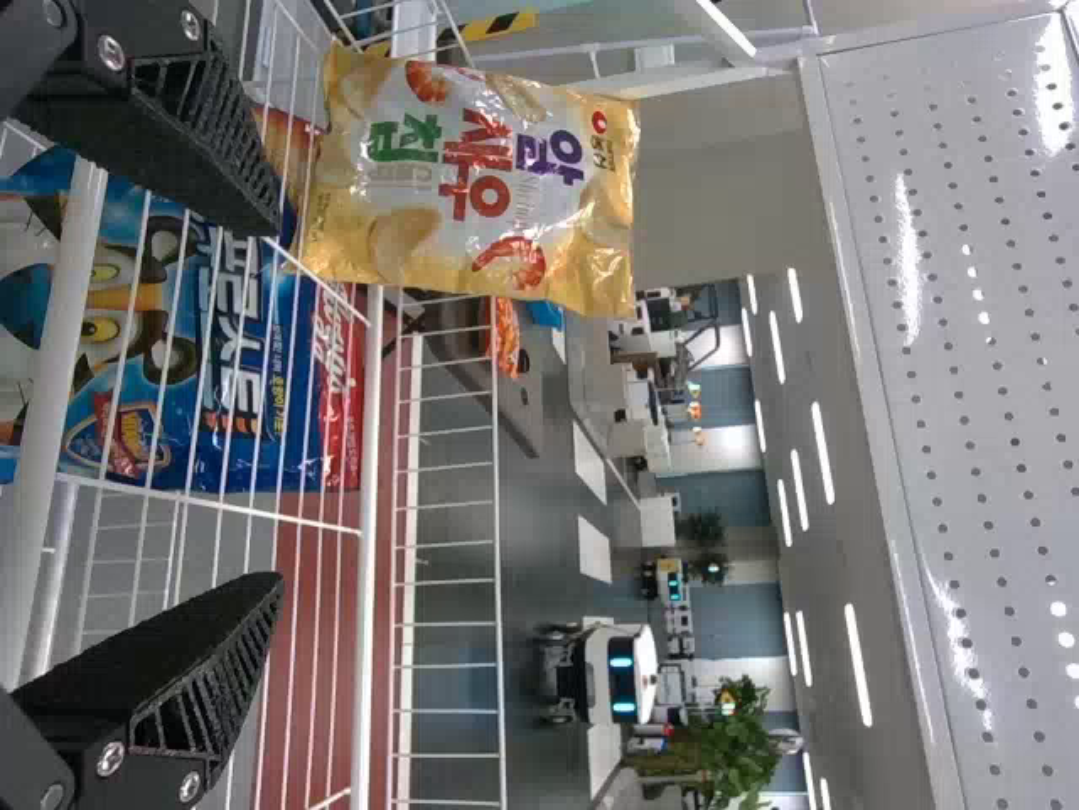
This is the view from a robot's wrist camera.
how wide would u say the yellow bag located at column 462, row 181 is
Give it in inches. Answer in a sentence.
The true width of the yellow bag located at column 462, row 181 is 8.8 in.
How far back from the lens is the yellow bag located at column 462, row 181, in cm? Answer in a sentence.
The yellow bag located at column 462, row 181 sits 45.2 cm from the camera.
